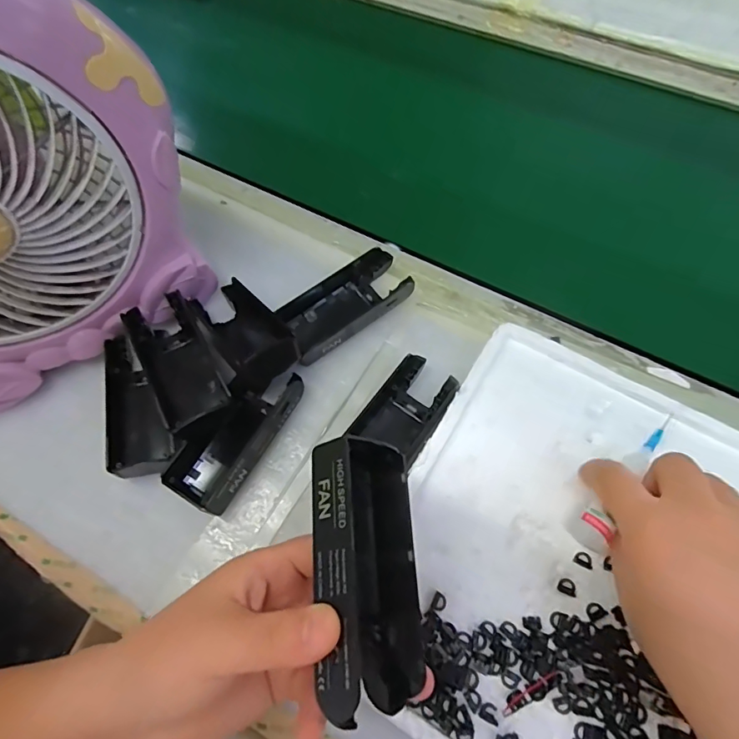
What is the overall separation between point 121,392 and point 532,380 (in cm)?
29.5

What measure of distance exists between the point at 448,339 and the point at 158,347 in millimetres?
216

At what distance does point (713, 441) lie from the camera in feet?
0.98

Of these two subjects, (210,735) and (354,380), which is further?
(354,380)

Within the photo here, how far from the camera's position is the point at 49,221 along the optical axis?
0.36m

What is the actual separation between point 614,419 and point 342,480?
21.0cm

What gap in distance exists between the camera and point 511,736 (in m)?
0.25

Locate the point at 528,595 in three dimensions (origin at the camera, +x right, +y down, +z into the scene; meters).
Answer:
(0.095, 0.135, 0.282)

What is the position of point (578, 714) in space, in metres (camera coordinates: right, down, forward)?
(0.114, 0.187, 0.257)

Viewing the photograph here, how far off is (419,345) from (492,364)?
0.201 ft

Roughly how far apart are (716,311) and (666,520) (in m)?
0.44

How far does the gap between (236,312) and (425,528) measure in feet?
0.72

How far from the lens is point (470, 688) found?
0.26m

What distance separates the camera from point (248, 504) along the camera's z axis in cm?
32.5

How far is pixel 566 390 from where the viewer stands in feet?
1.07

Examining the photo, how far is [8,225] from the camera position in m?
0.27

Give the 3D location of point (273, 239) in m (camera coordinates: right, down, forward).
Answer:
(-0.086, -0.116, 0.422)

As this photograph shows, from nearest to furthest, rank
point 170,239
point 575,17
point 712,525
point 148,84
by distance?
point 712,525
point 148,84
point 170,239
point 575,17

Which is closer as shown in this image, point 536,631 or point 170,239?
point 536,631

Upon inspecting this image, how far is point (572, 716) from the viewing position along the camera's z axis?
257 mm

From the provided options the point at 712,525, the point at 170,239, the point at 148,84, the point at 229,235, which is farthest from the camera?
the point at 229,235

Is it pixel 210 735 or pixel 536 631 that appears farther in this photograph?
pixel 536 631

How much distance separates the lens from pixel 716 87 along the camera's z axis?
1.537ft
